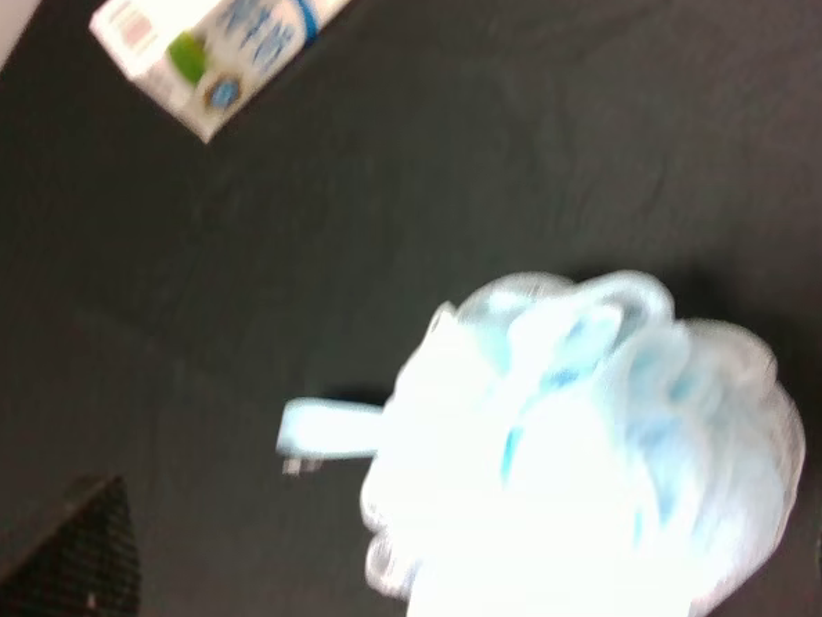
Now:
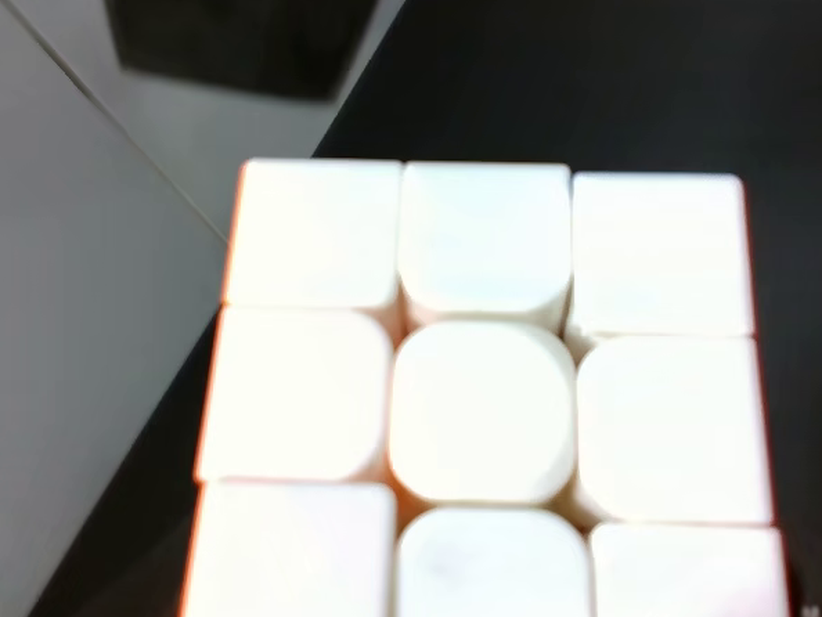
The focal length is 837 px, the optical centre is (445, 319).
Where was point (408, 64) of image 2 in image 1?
out of view
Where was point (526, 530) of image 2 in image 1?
moved
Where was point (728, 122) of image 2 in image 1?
out of view
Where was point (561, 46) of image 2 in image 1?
out of view
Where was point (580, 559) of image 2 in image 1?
moved
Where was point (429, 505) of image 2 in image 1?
moved
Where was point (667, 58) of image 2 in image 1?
out of view
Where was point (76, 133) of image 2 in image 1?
out of view
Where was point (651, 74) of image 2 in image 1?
out of view
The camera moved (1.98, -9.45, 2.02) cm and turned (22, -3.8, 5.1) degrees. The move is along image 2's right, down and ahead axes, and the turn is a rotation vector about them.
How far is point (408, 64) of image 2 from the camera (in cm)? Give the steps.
Same point in image 1: out of view, so can't triangulate
Depth ≈ 63.9 cm
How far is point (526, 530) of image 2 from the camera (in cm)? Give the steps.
Same point in image 1: it moved, so can't triangulate
Depth ≈ 7.5 cm
